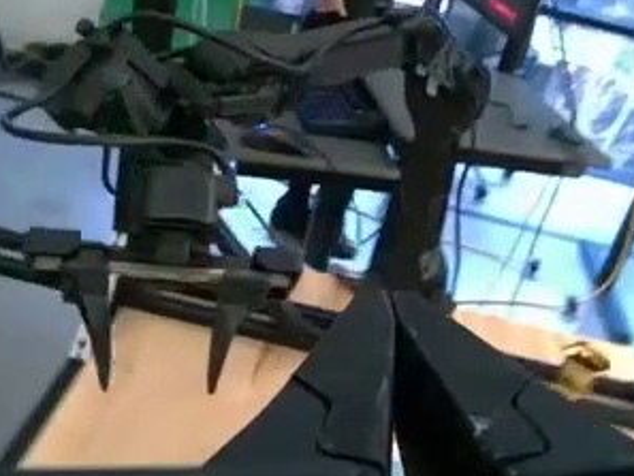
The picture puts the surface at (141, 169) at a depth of 47.9 centimeters.
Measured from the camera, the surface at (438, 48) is 61.9 centimeters away.
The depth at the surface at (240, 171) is 121.9 centimeters.
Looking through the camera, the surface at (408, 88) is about 69.0 centimeters away.
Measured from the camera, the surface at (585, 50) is 356.3 centimeters away.
